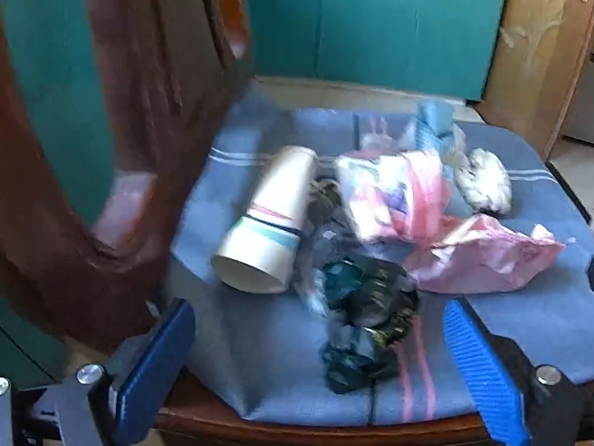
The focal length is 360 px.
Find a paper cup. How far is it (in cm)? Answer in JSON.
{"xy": [256, 254], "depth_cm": 21.0}
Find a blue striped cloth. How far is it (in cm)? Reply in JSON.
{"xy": [256, 351], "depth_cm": 20.6}
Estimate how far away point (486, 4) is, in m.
1.308
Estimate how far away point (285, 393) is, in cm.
17.8
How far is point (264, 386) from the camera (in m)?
0.182
